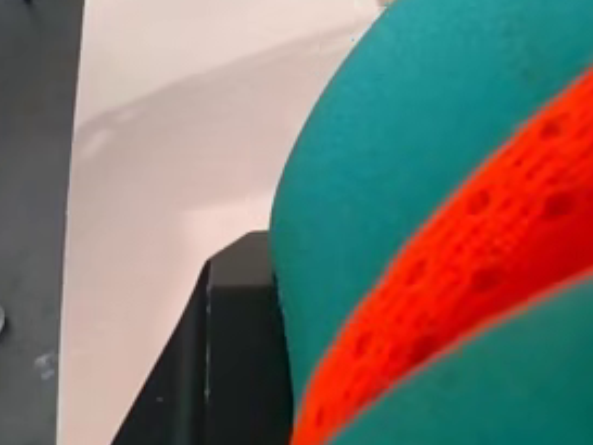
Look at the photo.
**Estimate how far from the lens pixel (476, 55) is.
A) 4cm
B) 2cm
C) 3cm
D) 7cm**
D

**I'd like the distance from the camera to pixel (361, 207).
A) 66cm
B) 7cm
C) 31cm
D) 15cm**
B

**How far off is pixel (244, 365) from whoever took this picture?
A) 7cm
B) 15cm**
A

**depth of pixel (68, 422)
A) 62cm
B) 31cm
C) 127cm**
B

